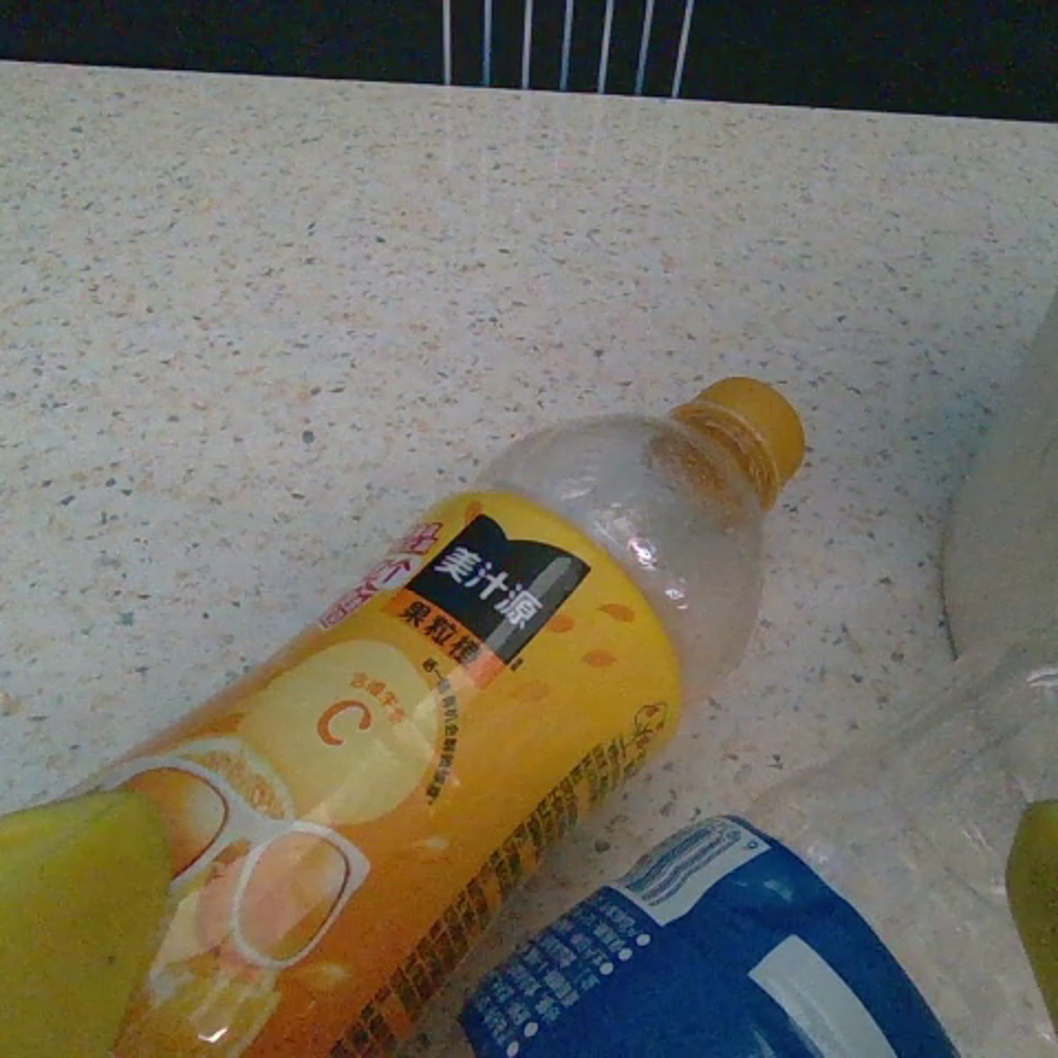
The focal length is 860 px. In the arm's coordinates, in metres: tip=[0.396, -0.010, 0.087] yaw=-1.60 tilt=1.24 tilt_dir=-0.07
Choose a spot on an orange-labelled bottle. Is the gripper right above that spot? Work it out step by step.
Orange-labelled bottle: pixel (441, 728)
Where the gripper would land: (563, 928)
Gap right in the image ≈ -0.019 m
Gap up in the image ≈ 0.023 m
Image right, in the arm's axes = (cos(yaw), sin(yaw)) = (cos(-1.60), sin(-1.60)) = (-0.029, -1.000)
Image up, in the arm's axes = (-sin(yaw), cos(yaw)) = (1.000, -0.029)
Move = gap right × image right + gap up × image up = -0.019 × (-0.029, -1.000) + 0.023 × (1.000, -0.029) = (0.024, 0.018) m
Target = tip + move = (0.396, -0.010) + (0.024, 0.018) = (0.420, 0.008) m
Distance to move = √(0.024² + 0.018²) = 0.030 m
Lined up (within 0.02 m)? 0.030 ≥ 0.02, so no
